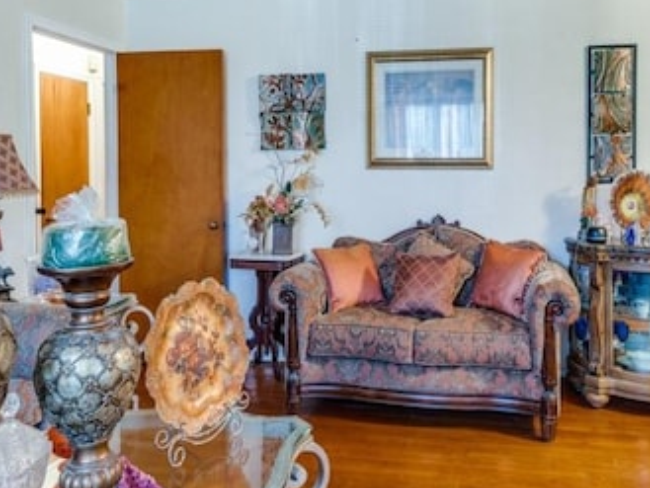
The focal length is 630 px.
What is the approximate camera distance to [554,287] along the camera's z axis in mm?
2955

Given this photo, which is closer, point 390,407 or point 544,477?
point 544,477

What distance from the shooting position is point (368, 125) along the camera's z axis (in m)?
3.99

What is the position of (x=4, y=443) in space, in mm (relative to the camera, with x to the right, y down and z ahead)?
(-722, 445, 1486)

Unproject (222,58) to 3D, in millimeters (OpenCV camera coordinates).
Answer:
(-680, -1243, 4111)

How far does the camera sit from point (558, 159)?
3772mm

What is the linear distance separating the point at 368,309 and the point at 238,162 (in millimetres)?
1450

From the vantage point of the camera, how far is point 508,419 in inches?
131

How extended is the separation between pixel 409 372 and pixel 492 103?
1.73 meters

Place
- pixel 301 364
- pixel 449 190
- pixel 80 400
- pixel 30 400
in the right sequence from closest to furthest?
pixel 80 400, pixel 30 400, pixel 301 364, pixel 449 190

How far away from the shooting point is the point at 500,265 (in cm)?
340

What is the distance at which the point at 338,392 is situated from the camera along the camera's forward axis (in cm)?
332

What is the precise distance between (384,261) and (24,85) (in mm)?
2226

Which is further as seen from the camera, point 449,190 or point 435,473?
point 449,190

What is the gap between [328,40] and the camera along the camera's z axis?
4011 mm

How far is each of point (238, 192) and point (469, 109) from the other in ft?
5.31

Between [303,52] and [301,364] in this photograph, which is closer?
[301,364]

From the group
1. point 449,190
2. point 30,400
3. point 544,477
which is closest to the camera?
point 30,400

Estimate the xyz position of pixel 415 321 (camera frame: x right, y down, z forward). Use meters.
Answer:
(0.47, 0.38, 3.25)

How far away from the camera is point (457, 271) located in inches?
135

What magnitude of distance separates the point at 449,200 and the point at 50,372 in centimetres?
303

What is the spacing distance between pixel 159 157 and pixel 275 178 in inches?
31.8

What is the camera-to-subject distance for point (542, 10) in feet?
12.1
